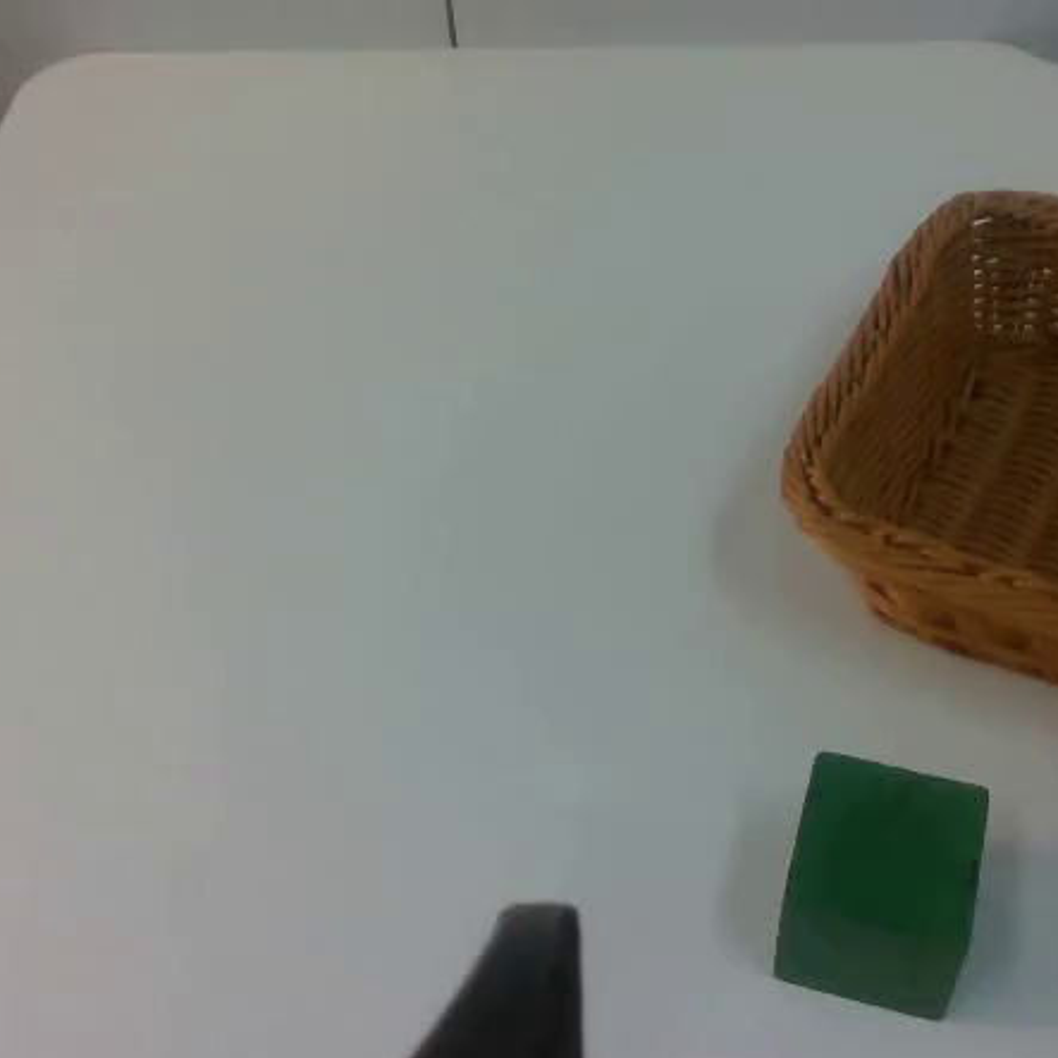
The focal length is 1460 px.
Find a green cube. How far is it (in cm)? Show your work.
Position in the image: (880, 901)
Edges: (857, 999), (910, 771)
Span in pixels = sqrt((910 - 857)**2 + (999 - 771)**2) = 234 px
Physical span ~ 6.5 cm
Distance from the camera = focal length * physical span / span in pixels = 1460 * 6.5 / 234 = 40.6 cm
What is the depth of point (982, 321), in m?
0.56
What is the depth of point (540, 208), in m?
0.65
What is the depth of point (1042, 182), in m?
0.65
